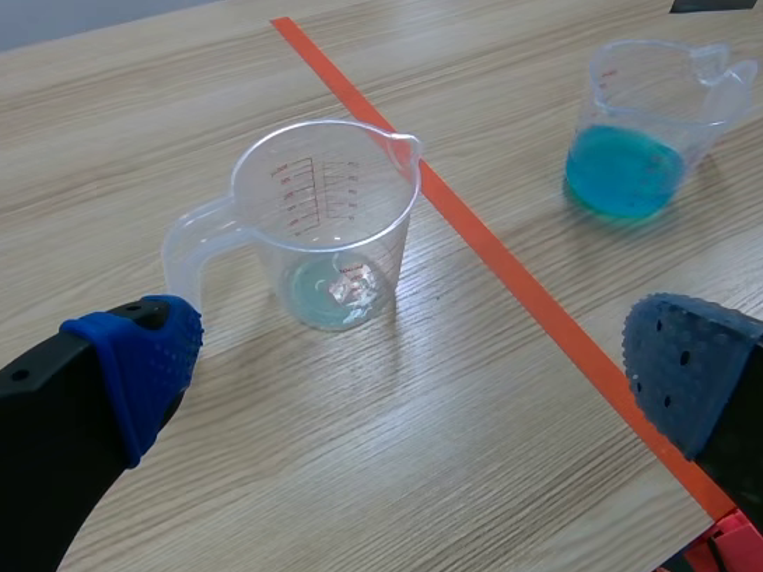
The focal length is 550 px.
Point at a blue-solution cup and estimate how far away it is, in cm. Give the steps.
Location: (662, 99)
Edges: (637, 217), (679, 43)
Span in pixels = sqrt((679 - 637)^2 + (217 - 43)^2) = 179 px
Real span: about 11.2 cm
Depth = focal length * real span / span in pixels = 550 * 11.2 / 179 = 34.4 cm
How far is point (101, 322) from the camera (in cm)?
8.4
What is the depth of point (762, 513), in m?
0.082
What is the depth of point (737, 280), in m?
0.339
